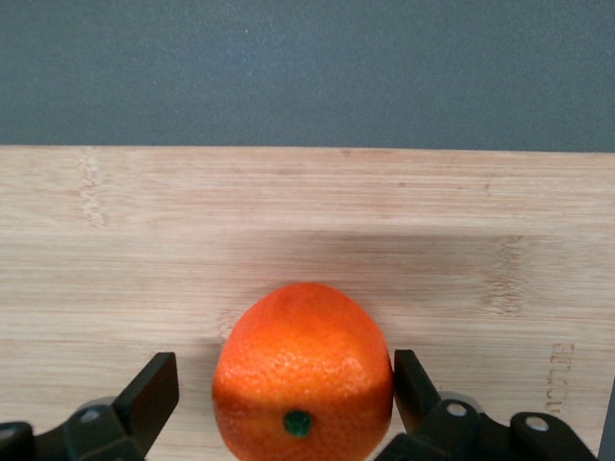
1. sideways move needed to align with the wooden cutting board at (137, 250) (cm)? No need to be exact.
Around 7 cm left.
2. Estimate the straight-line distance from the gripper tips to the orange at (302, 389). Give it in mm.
The orange at (302, 389) is 49 mm away.
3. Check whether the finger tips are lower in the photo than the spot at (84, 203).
Yes.
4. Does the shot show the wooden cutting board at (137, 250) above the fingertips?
Yes.
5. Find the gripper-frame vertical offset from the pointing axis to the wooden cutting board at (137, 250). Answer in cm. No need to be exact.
The gripper should go 5 cm up.
